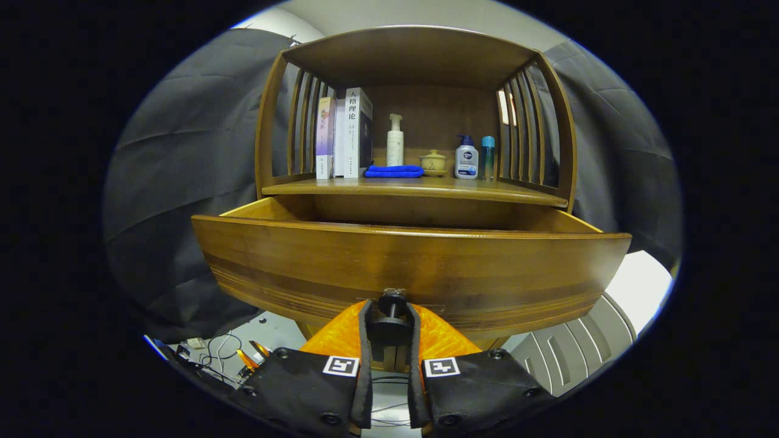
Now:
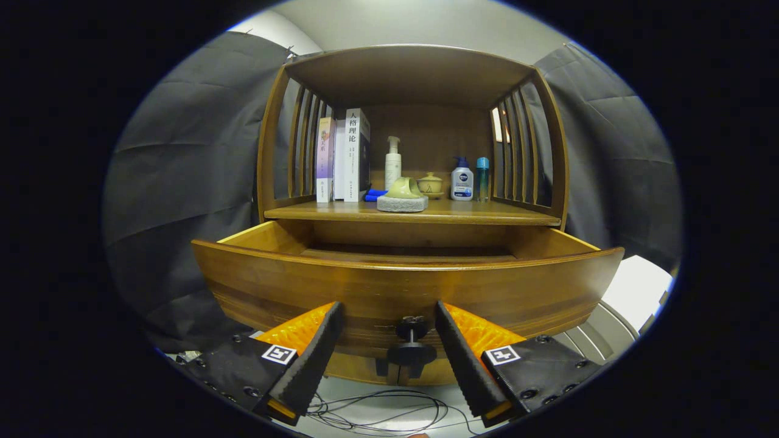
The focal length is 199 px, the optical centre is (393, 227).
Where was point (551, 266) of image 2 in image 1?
[551, 243]
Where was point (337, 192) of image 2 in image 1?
[337, 168]
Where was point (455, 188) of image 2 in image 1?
[459, 166]
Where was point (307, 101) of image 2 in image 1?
[306, 83]
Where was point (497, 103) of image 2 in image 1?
[502, 85]
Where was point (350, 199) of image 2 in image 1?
[350, 175]
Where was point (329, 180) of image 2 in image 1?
[329, 157]
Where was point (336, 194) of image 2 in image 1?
[336, 171]
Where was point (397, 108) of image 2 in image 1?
[400, 88]
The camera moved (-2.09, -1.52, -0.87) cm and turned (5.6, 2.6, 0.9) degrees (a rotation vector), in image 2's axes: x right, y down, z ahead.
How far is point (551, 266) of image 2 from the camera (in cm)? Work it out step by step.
Match in image 1: (551, 243)
Lens distortion: too large to triangulate
Estimated depth ≈ 13.1 cm
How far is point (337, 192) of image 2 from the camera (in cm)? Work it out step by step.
Match in image 1: (337, 168)
Lens distortion: too large to triangulate
Estimated depth ≈ 47.5 cm
